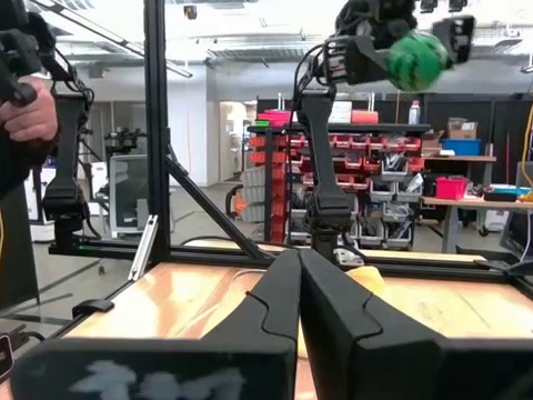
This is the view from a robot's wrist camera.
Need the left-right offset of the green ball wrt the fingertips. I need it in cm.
right 15.5
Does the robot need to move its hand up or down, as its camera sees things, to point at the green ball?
up
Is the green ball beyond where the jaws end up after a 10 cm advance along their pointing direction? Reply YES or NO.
YES
